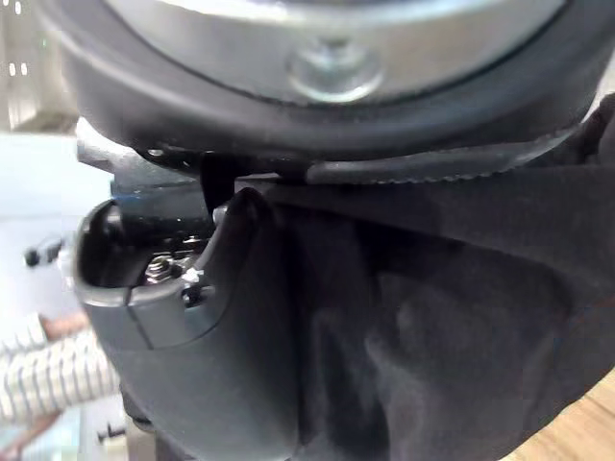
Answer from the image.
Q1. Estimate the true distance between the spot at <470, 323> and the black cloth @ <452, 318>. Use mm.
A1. 5

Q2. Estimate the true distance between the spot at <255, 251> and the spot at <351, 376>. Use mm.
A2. 48

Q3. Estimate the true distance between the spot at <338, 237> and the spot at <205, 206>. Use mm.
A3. 40

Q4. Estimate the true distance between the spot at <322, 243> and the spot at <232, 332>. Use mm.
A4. 37

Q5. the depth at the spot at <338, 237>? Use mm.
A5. 87

